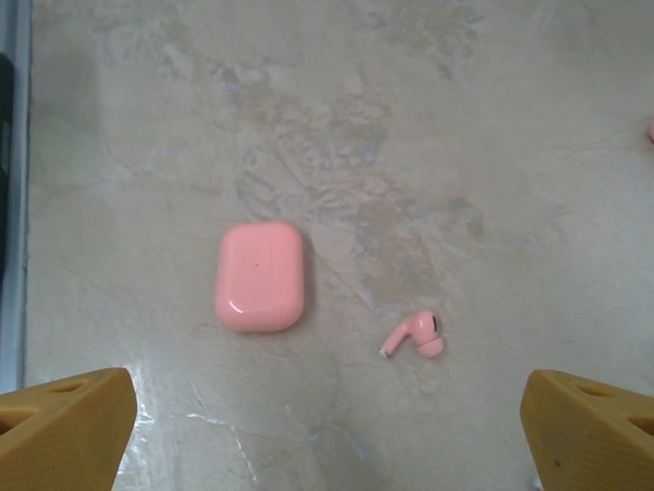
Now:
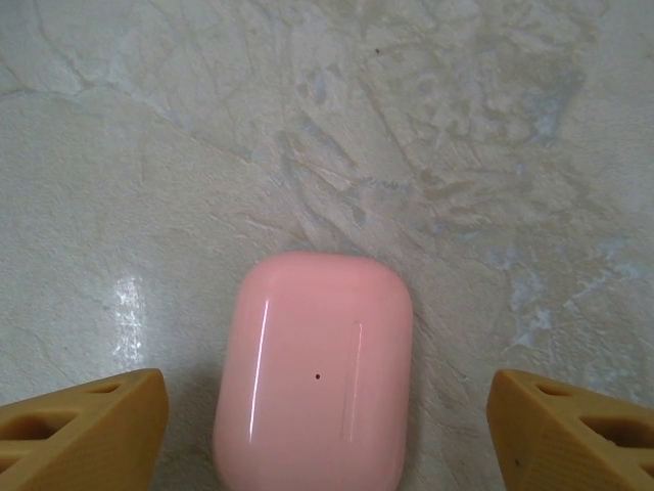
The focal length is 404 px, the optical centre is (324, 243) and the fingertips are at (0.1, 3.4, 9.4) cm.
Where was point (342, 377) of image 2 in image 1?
[268, 264]
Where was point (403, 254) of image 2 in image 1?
[301, 224]
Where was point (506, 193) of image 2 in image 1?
[352, 190]
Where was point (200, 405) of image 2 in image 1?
[206, 303]
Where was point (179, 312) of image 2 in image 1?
[192, 266]
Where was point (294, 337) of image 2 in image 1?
[245, 252]
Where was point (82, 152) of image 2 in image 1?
[136, 204]
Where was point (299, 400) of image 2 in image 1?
[249, 275]
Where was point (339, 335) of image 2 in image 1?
[266, 249]
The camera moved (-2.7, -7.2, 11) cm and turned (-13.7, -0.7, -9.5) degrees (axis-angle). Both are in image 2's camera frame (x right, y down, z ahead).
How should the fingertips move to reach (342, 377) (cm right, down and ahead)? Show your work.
Match in image 1: (268, 264)
Lens distortion: small
Without the rotation = (268, 264) rotated by (13.7, 0.7, 9.5) degrees = (277, 158)
Parallax in y = 158 - 377 = -219 px
Pixels from centre = 158 - 243 = -85 px
Depth = (focal length * move down - pixels from centre * move ahead) / parallax = (404 * (-7.2) - (-85) * 11) / (-219) = (-2908.8 - (-935)) / (-219) = -1973.8 / (-219) = 9.0 cm
Right of the camera = (x - centre x) * depth / focal length = (342 - 324) * 9.0 / 404 = 0.4 cm
Down from the camera = (y - centre y) * depth / focal length = (377 - 243) * 9.0 / 404 = 3.0 cm
Offset = (right, down, depth) - fingertips = (0.4, 3.0, 9.0) - (0.1, 3.4, 9.4) = (0.3, -0.4, -0.4) cm
Between the fingers? yes
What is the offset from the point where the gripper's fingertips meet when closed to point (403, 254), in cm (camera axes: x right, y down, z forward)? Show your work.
Match in image 1: (301, 224)
Lens distortion: small
Without the rotation = (301, 224) rotated by (13.7, 0.7, 9.5) degrees = (317, 121)
Parallax in y = 121 - 254 = -133 px
Pixels from centre = 121 - 243 = -122 px
Depth = (focal length * move down - pixels from centre * move ahead) / parallax = (404 * (-7.2) - (-122) * 11) / (-133) = (-2908.8 - (-1342)) / (-133) = -1566.8 / (-133) = 11.8 cm
Right of the camera = (x - centre x) * depth / focal length = (403 - 324) * 11.8 / 404 = 2.3 cm
Down from the camera = (y - centre y) * depth / focal length = (254 - 243) * 11.8 / 404 = 0.3 cm
Offset = (right, down, depth) - fingertips = (2.3, 0.3, 11.8) - (0.1, 3.4, 9.4) = (2.2, -3.1, 2.4) cm
Between the fingers? no
